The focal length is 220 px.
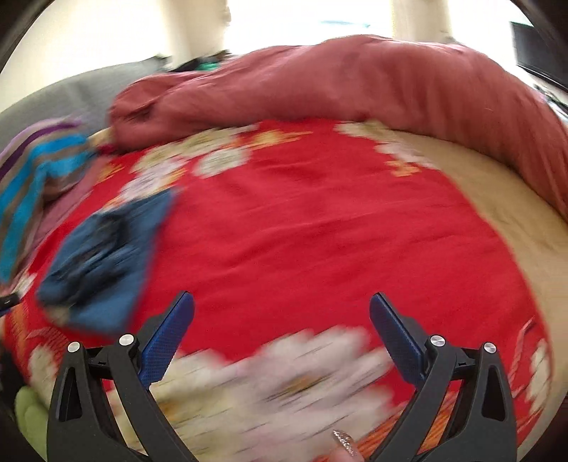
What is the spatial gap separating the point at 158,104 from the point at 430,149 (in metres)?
0.845

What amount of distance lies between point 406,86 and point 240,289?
583 mm

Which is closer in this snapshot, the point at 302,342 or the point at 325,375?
the point at 325,375

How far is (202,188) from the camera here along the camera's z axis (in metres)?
0.332

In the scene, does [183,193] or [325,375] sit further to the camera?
[183,193]

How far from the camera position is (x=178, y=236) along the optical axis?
0.248 meters

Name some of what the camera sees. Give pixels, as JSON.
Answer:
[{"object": "decorated nail", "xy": [344, 442]}]

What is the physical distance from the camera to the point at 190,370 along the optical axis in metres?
0.125

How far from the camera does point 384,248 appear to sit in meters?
0.188

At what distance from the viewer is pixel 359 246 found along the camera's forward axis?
195 millimetres

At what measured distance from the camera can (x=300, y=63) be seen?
0.459m

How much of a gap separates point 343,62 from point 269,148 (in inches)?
14.23

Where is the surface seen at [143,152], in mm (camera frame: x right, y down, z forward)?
(-439, -256, 554)

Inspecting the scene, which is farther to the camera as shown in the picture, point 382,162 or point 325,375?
point 382,162

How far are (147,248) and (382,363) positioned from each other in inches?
10.03

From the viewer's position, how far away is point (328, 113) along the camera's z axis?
0.486m

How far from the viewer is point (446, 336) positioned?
0.111 meters

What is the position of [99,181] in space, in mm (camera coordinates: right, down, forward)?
(-594, -167, 503)
